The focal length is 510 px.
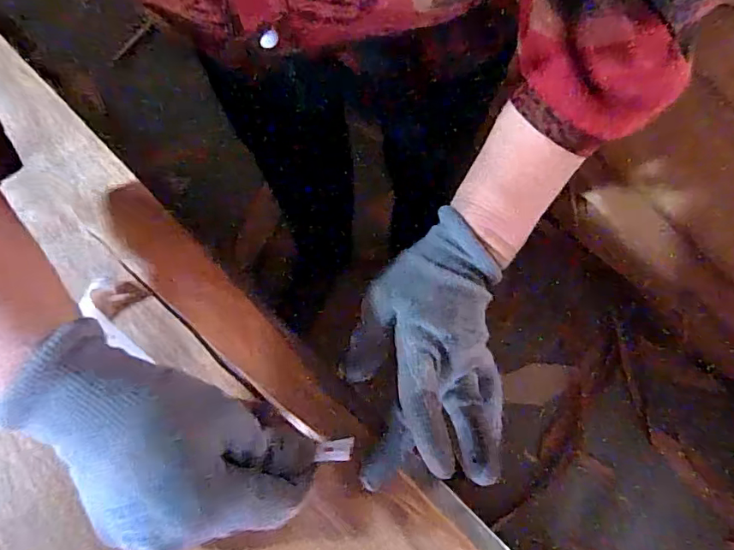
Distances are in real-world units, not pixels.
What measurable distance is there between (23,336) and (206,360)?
0.383 feet

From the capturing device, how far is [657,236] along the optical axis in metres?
0.838

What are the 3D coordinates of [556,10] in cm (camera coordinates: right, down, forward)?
(10.7, -14.6, 28.6)

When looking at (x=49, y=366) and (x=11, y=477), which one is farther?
(x=11, y=477)

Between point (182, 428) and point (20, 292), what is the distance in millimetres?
88

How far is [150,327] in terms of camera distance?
0.330 meters

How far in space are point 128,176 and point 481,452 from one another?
29.9 cm

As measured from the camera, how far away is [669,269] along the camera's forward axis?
818 mm

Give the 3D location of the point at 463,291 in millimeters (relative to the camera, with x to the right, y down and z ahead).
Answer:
(61, 11, 312)

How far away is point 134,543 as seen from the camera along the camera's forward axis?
0.723 ft

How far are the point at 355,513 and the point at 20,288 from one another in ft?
0.652

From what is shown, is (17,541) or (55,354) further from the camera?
(17,541)

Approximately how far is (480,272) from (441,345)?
5.7cm

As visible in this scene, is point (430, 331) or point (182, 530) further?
point (430, 331)

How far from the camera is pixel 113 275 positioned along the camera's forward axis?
339 mm

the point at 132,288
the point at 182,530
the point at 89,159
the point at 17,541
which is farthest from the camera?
the point at 89,159

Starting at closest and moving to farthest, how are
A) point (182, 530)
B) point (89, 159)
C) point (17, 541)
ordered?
point (182, 530) → point (17, 541) → point (89, 159)

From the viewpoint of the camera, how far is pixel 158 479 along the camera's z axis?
0.210 m

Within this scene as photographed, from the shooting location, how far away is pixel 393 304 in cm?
30.7

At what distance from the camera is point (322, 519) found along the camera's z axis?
0.281m

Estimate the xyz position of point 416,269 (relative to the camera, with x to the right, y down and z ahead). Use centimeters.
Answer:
(3.2, -0.3, 31.2)

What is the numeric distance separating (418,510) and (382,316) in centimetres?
11.7

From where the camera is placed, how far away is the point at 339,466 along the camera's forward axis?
0.971ft
